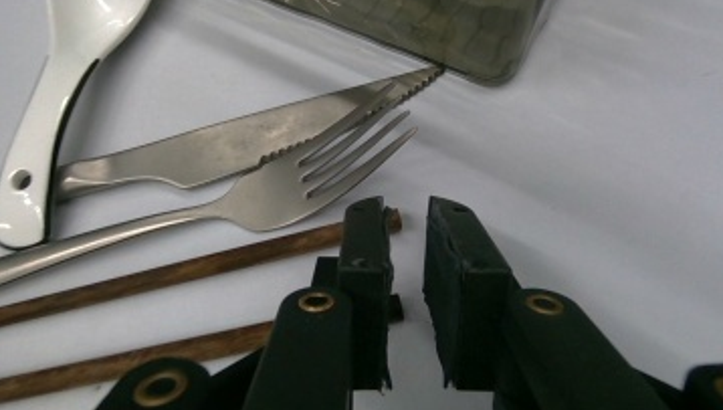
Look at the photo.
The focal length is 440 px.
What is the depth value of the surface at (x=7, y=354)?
12.0 cm

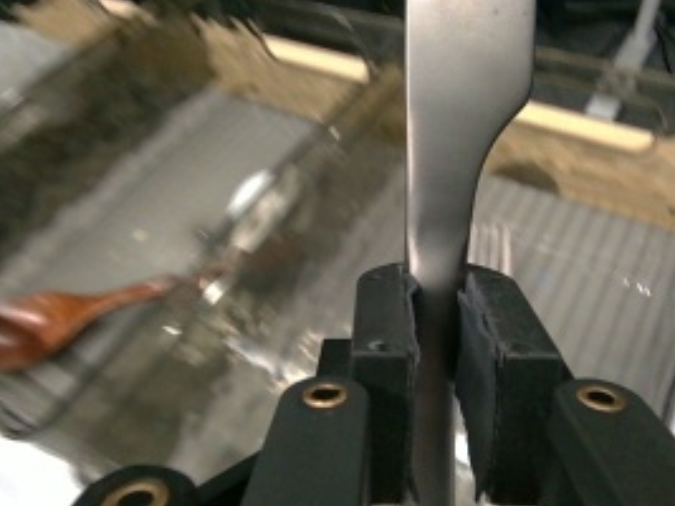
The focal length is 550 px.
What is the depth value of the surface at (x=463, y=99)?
8.4 cm

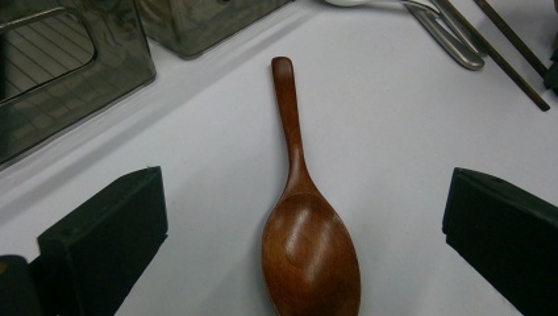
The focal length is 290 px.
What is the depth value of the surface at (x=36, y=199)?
14.4 cm

